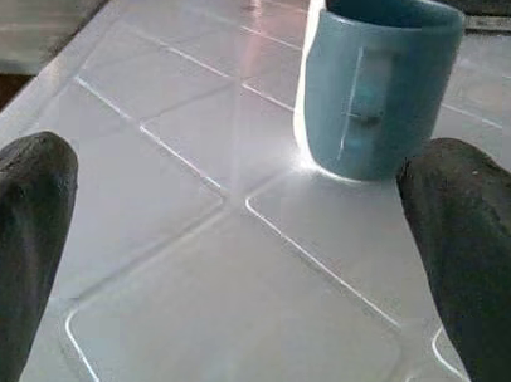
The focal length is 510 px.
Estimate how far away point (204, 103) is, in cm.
37.3
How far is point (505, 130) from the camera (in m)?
0.350
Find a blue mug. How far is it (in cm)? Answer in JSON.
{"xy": [379, 82], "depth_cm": 23.9}
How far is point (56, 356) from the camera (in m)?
0.178
